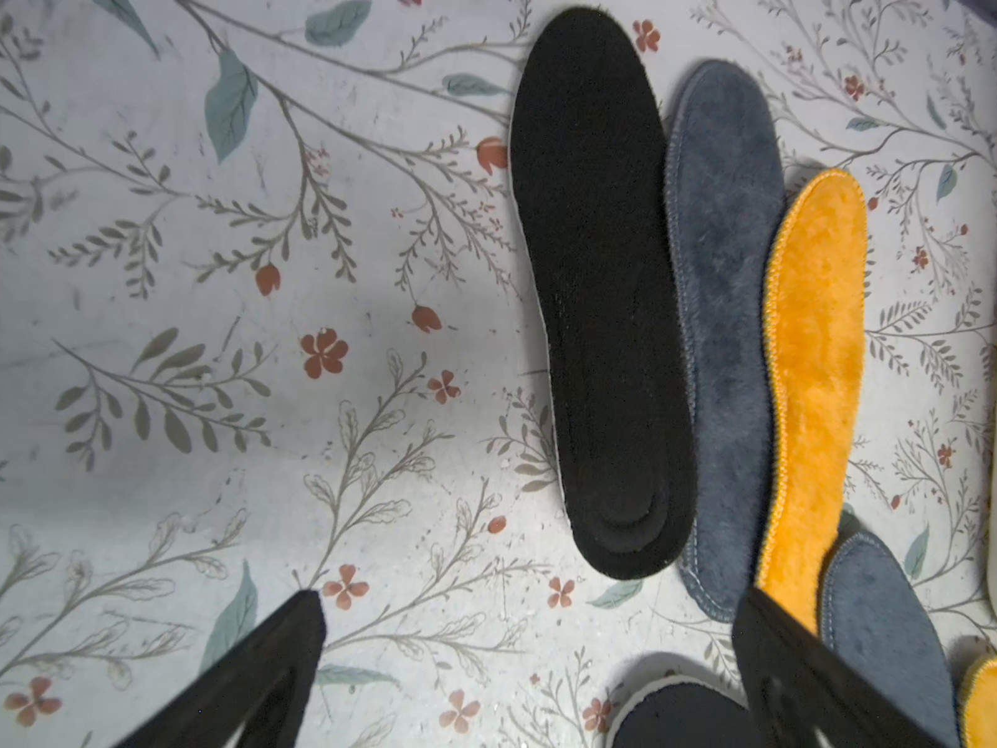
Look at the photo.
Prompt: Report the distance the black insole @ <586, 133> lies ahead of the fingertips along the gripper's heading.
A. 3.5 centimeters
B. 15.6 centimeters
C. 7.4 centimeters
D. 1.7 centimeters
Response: B. 15.6 centimeters

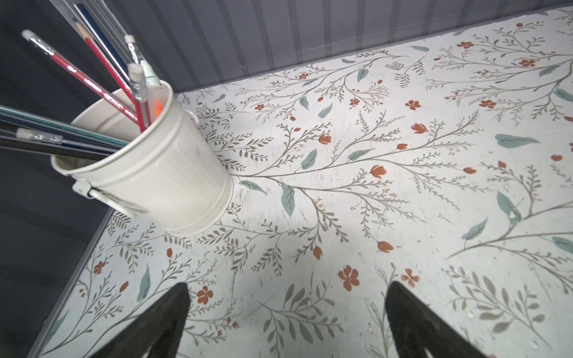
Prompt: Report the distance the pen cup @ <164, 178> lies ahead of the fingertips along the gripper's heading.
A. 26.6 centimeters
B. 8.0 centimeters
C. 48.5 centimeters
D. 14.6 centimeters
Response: B. 8.0 centimeters

